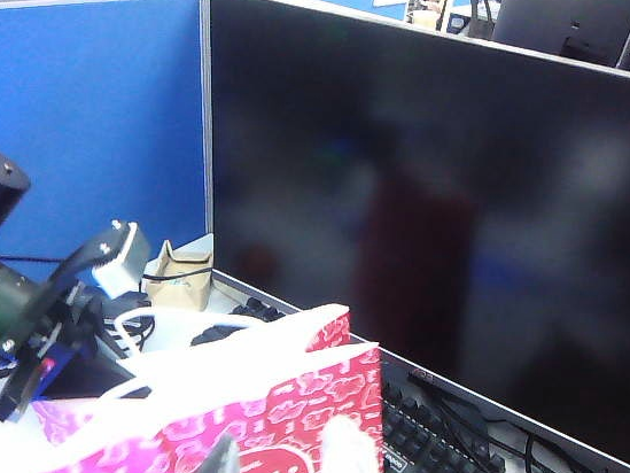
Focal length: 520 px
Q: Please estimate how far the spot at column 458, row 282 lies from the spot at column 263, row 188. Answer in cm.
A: 24.1 cm.
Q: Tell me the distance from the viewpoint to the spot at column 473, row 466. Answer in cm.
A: 59.2 cm.
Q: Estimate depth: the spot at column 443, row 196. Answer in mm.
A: 481 mm.
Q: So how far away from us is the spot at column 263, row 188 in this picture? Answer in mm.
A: 599 mm.
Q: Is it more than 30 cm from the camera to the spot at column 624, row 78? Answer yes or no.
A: Yes.
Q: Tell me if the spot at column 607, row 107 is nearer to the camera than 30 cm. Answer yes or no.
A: No.
